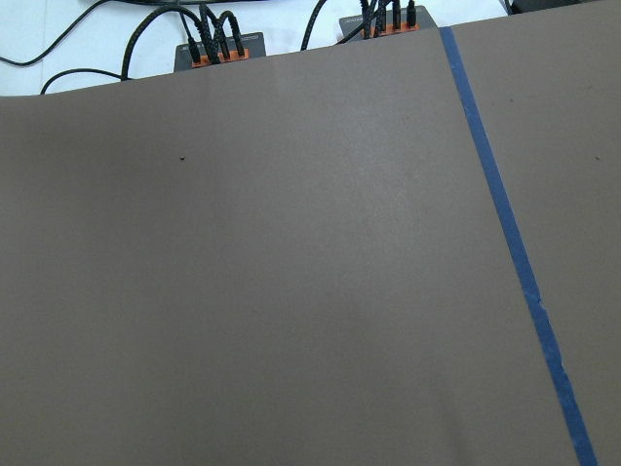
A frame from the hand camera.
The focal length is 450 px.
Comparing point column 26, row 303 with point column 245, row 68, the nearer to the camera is point column 26, row 303.
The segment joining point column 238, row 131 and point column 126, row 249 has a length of 4.6 inches.
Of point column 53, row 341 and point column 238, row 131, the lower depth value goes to point column 53, row 341.
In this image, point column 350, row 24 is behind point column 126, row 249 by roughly 6.4 inches.
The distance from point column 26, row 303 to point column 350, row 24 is 15.5 inches.
